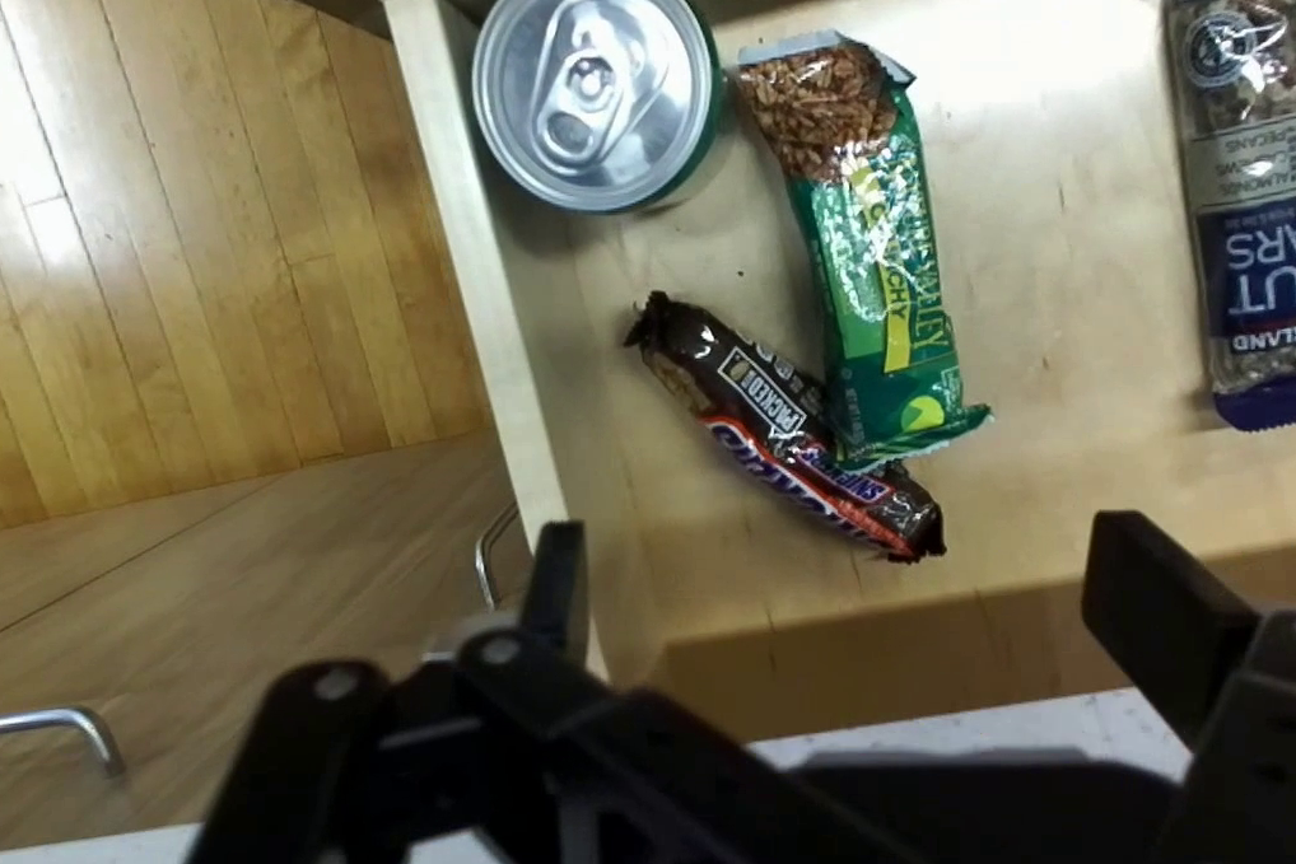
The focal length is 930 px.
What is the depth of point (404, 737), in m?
0.103
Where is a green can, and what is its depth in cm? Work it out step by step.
Position in the image: (592, 96)
Endpoints: (475, 107), (716, 107)
Apparent size = 716 - 475 = 241 px
True size ≈ 5.5 cm
Depth = focal length · true size / apparent size = 930 · 5.5 / 241 = 21.2 cm
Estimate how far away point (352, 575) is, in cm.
56.3
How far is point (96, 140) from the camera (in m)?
1.049
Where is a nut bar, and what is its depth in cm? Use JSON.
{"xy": [1267, 229], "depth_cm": 27.8}
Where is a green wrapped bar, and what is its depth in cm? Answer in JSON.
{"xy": [890, 294], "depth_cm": 28.1}
